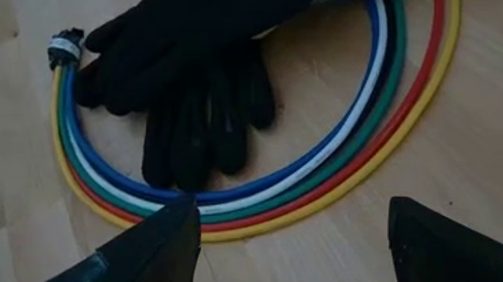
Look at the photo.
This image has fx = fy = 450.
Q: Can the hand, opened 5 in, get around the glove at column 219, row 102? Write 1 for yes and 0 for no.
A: 1
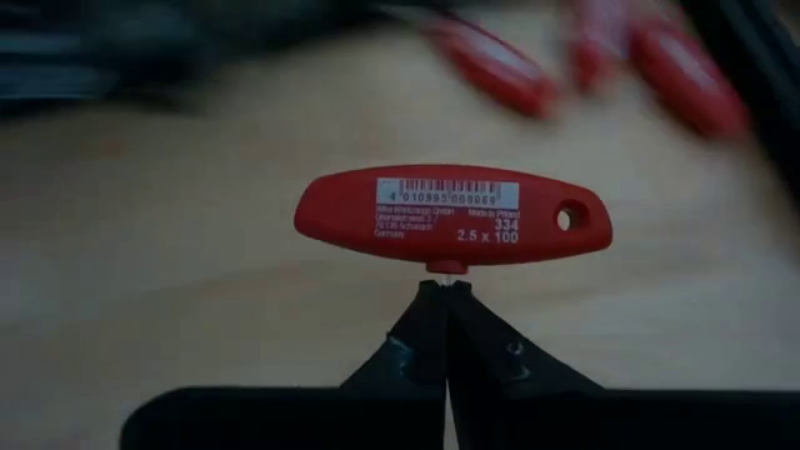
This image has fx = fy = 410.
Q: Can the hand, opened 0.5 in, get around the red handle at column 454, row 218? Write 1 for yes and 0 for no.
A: 0
